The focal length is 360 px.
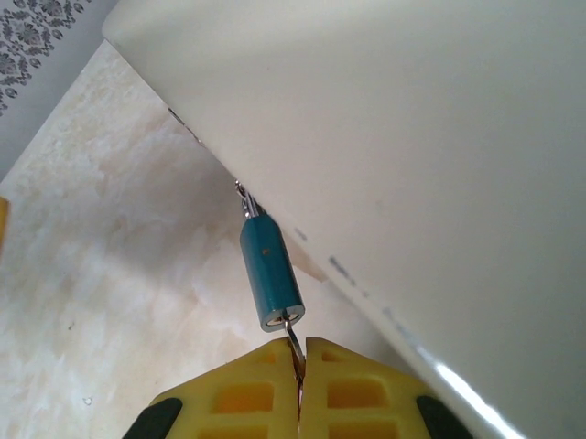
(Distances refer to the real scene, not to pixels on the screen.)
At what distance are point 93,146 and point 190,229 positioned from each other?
0.217 m

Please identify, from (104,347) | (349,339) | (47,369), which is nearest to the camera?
(349,339)

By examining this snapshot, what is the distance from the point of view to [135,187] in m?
0.253

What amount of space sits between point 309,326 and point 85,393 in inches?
5.07

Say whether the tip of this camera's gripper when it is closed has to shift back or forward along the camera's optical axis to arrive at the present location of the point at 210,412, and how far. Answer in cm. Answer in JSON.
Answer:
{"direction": "back", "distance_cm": 3.3}

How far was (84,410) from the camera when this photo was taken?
0.565ft

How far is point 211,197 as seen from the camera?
0.650ft

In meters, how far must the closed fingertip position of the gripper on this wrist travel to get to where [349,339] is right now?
0.030

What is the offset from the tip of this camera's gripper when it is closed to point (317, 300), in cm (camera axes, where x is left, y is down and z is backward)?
(-0.8, -0.7, -3.8)

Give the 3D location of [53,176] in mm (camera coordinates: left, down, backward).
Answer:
(246, -48, -367)

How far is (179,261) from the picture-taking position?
0.612ft

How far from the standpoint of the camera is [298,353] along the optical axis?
0.082 metres

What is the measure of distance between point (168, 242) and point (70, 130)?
0.309 metres

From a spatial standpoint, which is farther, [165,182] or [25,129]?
[25,129]

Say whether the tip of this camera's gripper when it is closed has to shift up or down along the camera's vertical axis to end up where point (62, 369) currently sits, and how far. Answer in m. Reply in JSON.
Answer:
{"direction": "down", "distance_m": 0.046}

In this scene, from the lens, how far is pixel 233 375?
2.84 inches

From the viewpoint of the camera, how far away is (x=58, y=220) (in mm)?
304

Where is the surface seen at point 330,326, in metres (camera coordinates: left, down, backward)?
(-0.013, 0.036, -0.124)

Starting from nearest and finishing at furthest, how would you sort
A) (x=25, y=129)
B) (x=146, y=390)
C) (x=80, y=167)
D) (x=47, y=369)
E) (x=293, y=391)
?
(x=293, y=391), (x=146, y=390), (x=47, y=369), (x=80, y=167), (x=25, y=129)

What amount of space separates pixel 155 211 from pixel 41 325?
109 millimetres

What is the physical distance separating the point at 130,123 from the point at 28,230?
140mm

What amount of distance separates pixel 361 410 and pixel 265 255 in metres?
0.039

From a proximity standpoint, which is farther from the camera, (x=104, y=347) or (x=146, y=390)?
(x=104, y=347)

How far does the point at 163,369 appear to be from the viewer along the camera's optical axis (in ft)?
0.515

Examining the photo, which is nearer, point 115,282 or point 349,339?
point 349,339

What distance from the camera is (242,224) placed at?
17.3cm

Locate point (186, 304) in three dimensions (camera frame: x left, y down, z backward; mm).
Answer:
(50, 38, -169)
